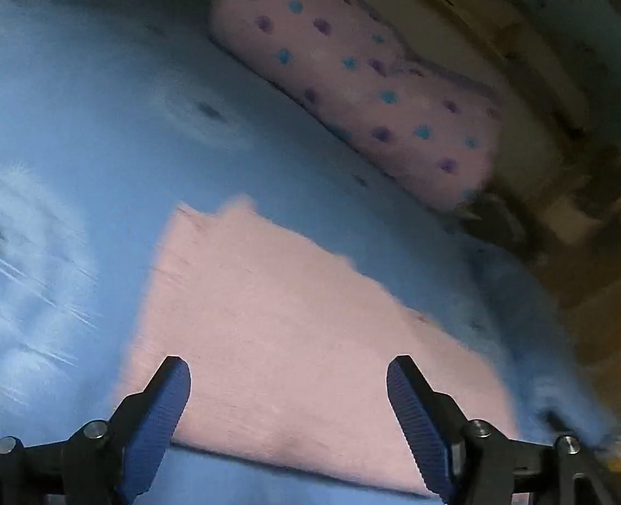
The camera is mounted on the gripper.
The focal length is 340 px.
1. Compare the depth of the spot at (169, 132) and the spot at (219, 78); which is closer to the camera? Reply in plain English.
That's the spot at (169, 132).
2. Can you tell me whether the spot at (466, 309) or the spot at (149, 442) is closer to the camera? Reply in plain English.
The spot at (149, 442), it seems.
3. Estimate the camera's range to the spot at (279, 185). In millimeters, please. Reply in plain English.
420 millimeters, roughly.
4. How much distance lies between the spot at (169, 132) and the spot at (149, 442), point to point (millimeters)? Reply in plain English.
Estimated: 347 millimeters.
